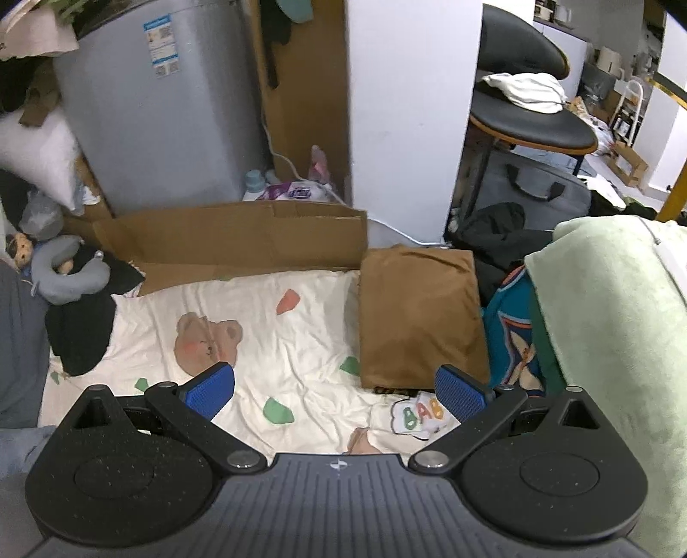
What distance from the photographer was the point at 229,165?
767 mm

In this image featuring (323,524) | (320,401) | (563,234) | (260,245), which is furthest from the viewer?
(260,245)

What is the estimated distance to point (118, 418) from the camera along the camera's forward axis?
6.3 cm

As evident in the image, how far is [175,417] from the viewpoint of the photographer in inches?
2.72

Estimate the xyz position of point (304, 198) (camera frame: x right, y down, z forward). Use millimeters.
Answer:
(-91, -237, 780)

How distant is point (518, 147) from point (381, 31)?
592 millimetres

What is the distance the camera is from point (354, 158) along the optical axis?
63.2 cm

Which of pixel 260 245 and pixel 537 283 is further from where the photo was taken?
pixel 260 245

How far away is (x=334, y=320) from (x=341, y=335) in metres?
0.043

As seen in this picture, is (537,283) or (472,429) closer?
(472,429)

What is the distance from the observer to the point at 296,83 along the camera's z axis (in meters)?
0.762

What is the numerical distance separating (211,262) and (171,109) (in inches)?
19.05

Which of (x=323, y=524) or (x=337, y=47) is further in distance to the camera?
(x=337, y=47)

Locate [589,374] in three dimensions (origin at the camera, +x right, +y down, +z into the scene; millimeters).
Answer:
(327, 107, 317)

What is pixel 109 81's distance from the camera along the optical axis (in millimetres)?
487

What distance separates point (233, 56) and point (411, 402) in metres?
0.979

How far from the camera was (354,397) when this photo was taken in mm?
662

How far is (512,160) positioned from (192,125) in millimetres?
851

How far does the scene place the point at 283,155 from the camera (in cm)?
92.6

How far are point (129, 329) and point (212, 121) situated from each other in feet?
1.999

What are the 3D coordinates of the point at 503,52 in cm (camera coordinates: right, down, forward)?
(52.9, -78.1, 72.2)

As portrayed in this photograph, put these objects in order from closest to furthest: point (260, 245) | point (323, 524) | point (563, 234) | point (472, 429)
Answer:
point (323, 524)
point (472, 429)
point (563, 234)
point (260, 245)

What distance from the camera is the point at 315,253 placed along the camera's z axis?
33.23 inches
